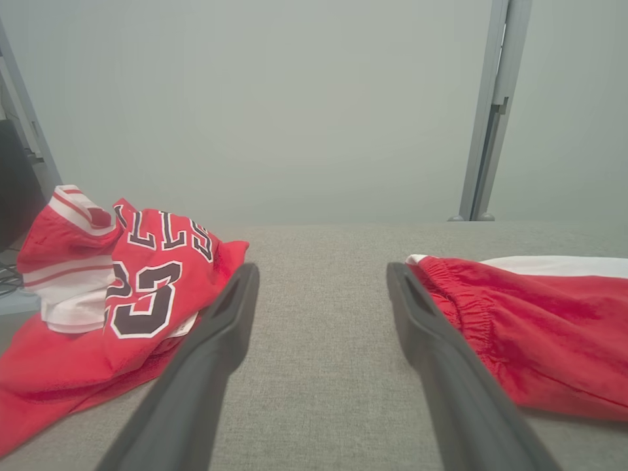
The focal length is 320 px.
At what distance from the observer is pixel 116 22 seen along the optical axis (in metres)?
0.622

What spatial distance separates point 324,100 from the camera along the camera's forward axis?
0.676 m

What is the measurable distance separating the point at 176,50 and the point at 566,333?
2.461 ft

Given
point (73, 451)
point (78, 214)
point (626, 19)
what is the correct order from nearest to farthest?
point (73, 451), point (78, 214), point (626, 19)

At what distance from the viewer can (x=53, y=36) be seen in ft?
2.088

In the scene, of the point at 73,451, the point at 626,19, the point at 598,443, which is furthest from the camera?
the point at 626,19

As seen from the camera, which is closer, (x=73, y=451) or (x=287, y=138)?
(x=73, y=451)

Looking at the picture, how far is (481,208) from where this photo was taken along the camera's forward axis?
78.3 centimetres

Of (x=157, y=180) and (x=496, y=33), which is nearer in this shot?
(x=496, y=33)

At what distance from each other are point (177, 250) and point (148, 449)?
262 millimetres

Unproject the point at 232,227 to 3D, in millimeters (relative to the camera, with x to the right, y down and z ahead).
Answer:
(-119, -11, 494)

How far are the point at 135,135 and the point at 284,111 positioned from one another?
0.337 meters

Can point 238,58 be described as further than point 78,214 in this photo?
Yes

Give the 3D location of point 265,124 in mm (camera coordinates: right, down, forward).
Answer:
(-101, -238, 707)

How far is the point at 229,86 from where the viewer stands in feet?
2.203

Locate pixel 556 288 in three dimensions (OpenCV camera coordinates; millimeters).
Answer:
(186, 41, 241)

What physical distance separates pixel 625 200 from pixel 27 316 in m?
1.621

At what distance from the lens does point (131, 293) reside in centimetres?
27.0

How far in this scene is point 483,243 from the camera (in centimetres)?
38.3

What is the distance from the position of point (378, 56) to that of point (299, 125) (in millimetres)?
208

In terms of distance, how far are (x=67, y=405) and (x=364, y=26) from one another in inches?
27.17

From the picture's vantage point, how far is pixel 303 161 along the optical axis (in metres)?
0.741

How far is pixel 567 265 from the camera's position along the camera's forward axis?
28.7 cm
